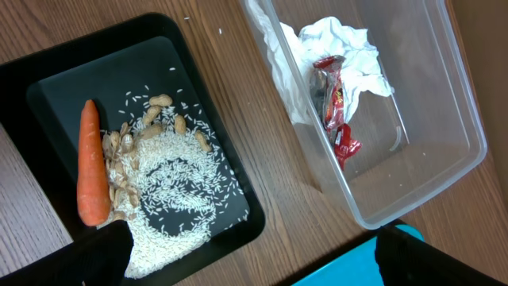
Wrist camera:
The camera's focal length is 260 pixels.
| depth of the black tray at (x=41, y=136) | 273 mm |
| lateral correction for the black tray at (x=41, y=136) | left |
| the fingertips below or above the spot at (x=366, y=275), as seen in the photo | above |
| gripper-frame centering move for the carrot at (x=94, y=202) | left by 169 mm, down by 101 mm |
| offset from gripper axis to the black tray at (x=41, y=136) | left by 228 mm, down by 40 mm |
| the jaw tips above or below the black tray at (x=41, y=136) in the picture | below |
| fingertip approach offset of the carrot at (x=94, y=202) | 142 mm |
